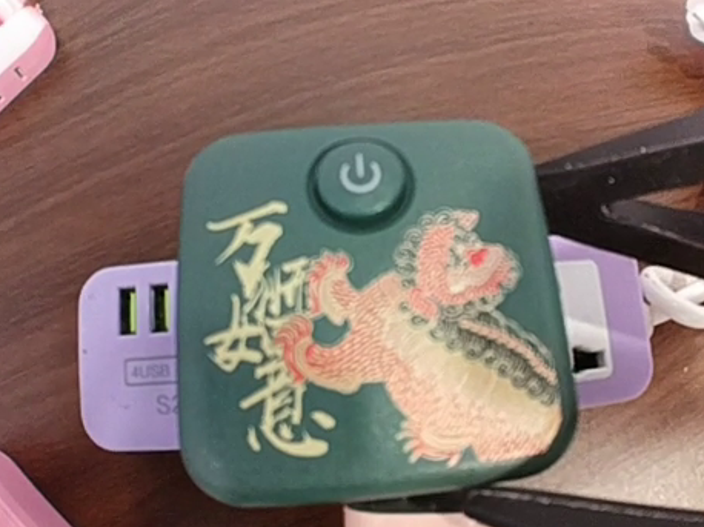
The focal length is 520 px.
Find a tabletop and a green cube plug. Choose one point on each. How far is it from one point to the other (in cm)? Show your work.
Tabletop: at (372, 45), depth ≈ 17.8 cm
Green cube plug: at (372, 320), depth ≈ 6.6 cm
Difference across the image ≈ 10.0 cm
Depth difference = 17.8 − 6.6 = 11.2 cm
Straight-line distance = √(difference across the image² + depth difference²) = √(10.0² + 11.2²) = 15.0 cm
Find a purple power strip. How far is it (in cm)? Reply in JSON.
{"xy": [132, 358], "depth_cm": 12.2}
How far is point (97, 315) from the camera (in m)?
0.123
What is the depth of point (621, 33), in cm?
19.8
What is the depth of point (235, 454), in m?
0.060
